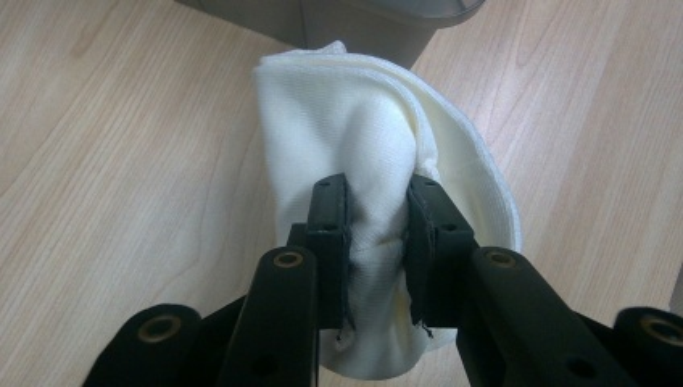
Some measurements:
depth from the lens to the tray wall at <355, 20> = 14 cm.
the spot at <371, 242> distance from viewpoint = 10 cm.
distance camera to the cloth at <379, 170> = 10 cm.
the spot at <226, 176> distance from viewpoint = 19 cm.
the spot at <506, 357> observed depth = 6 cm.
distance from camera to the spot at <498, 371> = 6 cm.
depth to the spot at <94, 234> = 18 cm.
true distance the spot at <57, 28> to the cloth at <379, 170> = 21 cm.
